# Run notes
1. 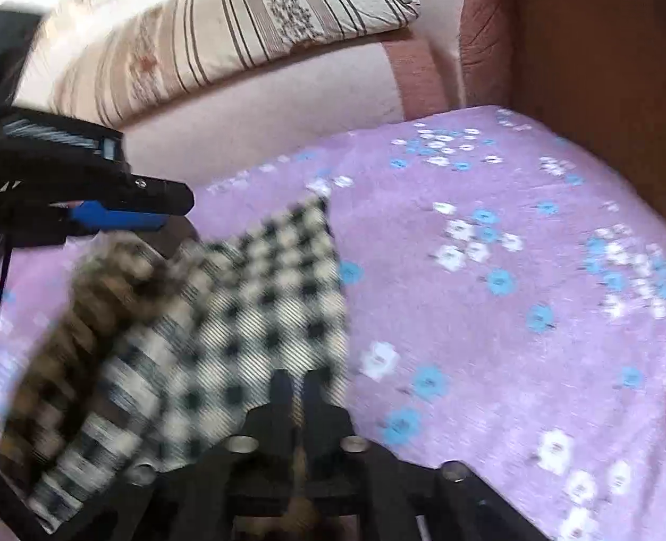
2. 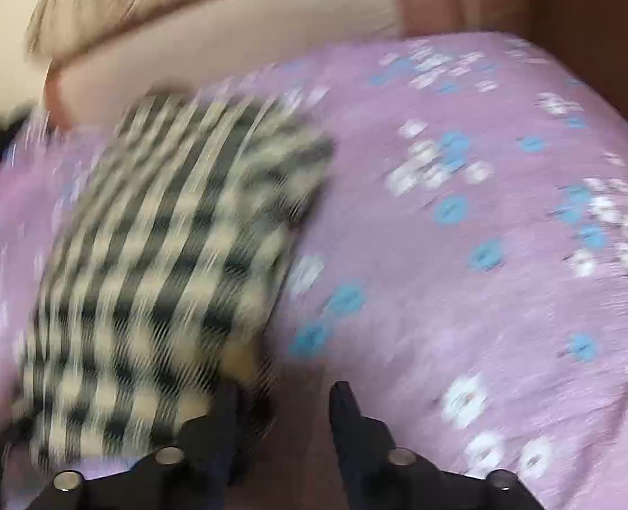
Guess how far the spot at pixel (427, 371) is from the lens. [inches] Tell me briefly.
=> Roughly 5.9 inches.
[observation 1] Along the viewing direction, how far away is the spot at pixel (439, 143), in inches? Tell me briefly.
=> Maybe 15.5 inches.
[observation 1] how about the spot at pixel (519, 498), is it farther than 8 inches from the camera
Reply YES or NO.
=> NO
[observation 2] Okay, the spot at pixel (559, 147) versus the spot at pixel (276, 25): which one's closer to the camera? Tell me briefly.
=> Looks like the spot at pixel (559, 147).
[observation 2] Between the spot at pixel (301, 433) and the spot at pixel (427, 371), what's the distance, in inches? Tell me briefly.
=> Roughly 2.6 inches.
